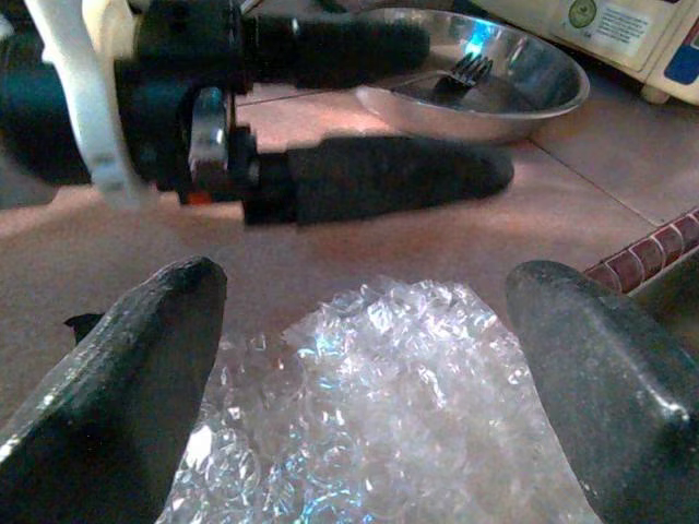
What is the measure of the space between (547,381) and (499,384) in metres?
0.03

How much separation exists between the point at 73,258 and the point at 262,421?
12.0 centimetres

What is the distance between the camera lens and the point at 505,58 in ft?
0.99

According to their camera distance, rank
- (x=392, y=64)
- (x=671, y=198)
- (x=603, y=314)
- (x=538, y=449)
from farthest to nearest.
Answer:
(x=671, y=198)
(x=392, y=64)
(x=538, y=449)
(x=603, y=314)

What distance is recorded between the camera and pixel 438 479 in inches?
3.75

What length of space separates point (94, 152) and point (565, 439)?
133 mm

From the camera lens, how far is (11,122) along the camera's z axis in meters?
0.12

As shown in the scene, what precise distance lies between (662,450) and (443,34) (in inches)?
12.28

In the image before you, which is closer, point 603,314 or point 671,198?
point 603,314

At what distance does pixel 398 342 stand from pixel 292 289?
6.2 cm

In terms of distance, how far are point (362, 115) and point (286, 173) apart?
15.5 centimetres

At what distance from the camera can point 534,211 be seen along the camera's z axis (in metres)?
0.22

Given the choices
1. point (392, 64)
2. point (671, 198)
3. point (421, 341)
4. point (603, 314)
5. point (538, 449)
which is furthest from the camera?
point (671, 198)

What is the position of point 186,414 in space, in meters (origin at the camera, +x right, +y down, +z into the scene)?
(-0.028, 0.027, 0.074)

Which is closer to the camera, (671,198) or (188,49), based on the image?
(188,49)

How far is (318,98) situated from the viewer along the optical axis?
0.28 meters

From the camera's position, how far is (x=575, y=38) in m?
0.32

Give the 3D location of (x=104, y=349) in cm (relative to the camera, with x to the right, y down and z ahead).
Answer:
(-3.5, 1.4, 6.2)

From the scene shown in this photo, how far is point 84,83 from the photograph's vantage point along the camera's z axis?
11.1 cm

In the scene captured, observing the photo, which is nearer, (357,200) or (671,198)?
(357,200)

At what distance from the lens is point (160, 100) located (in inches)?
4.71

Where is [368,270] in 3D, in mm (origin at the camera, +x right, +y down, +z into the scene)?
(8, 7, 182)

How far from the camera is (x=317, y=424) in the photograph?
0.10m
